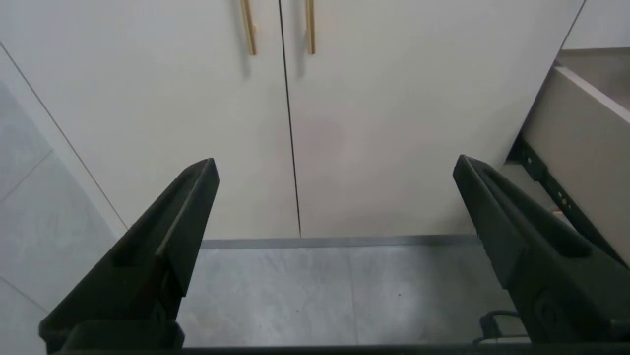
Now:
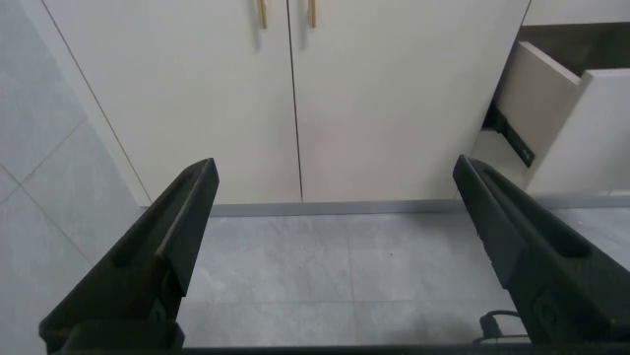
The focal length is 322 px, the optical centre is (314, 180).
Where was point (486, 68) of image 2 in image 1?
[516, 97]
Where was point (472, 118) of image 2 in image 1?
[495, 149]
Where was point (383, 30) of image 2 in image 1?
[396, 55]
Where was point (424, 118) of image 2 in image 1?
[441, 152]
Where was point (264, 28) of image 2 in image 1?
[253, 54]
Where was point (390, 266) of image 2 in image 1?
[399, 310]
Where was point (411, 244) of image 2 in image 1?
[422, 282]
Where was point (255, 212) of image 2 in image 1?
[249, 244]
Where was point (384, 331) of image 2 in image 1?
out of view
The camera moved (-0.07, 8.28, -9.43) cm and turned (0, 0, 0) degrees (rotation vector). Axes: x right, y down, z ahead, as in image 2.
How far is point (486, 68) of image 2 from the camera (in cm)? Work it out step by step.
In image 1: (516, 97)
Lens distortion: small
Corrected for the turn = (516, 97) rotated by (0, 0, 0) degrees = (516, 97)
Disparity in x = 516 - 486 = 30 px
Pixels from centre = 516 - 314 = 202 px
Depth = (focal length * move right - pixels from centre * move ahead) / disparity = (322 * (-0.07) - 202 * (-9.43)) / 30 = (-22.54 - (-1904.86)) / 30 = 1882.32 / 30 = 62.7 cm
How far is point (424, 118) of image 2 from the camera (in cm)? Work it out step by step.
In image 1: (441, 152)
Lens distortion: small
Corrected for the turn = (441, 152) rotated by (0, 0, 0) degrees = (441, 152)
Disparity in y = 152 - 118 = 34 px
Pixels from centre = 152 - 180 = -28 px
Depth = (focal length * move down - pixels from centre * move ahead) / disparity = (322 * 8.28 - (-28) * (-9.43)) / 34 = (2666.16 - 264.04) / 34 = 2402.12 / 34 = 70.7 cm
